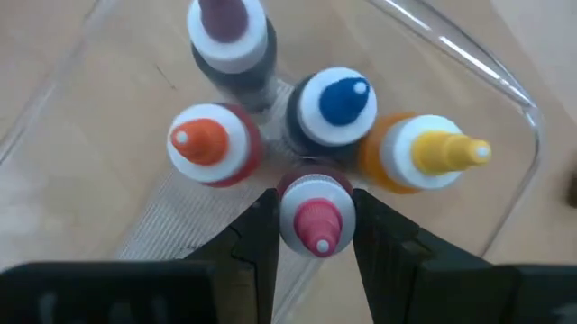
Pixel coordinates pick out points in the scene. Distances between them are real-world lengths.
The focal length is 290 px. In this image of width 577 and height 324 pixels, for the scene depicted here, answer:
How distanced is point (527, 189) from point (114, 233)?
28.7 cm

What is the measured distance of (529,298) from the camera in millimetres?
36

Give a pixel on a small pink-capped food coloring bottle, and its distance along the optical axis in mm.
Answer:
[315, 214], 88 mm

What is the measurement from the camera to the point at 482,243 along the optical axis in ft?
0.663

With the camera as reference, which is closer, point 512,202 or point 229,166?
point 229,166

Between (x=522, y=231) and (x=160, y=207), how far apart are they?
25.2cm

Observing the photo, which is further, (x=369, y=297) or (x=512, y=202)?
(x=512, y=202)

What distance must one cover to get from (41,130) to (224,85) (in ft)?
0.504

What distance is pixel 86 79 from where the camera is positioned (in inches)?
7.53

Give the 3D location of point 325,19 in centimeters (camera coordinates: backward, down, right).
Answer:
(-19.7, -9.6, 2.6)

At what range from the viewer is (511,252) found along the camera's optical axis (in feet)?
0.666

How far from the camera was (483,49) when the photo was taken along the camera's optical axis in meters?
0.202

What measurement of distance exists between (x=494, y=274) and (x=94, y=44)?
0.778ft

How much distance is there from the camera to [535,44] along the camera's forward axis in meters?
0.203

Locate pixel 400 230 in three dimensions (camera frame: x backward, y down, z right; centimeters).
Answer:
(-7.4, 1.8, 2.9)

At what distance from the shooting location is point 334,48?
19.8 cm

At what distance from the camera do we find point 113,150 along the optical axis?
192 millimetres
